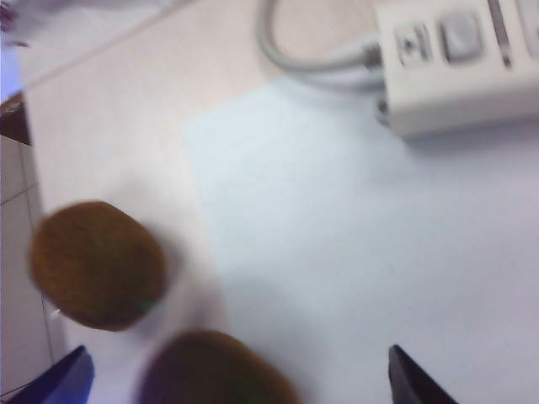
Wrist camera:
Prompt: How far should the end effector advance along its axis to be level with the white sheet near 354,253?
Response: About 8.6 cm

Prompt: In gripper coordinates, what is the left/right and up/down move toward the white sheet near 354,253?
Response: 4.6 cm to the right; 3.9 cm down

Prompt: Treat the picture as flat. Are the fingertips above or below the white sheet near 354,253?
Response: Below

